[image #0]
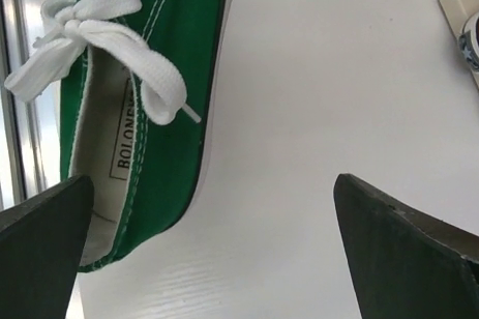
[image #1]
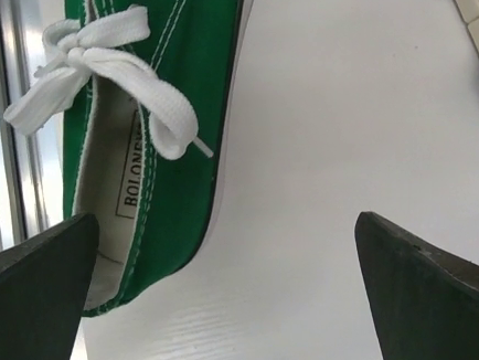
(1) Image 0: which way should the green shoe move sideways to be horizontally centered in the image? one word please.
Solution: right
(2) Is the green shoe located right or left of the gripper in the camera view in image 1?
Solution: left
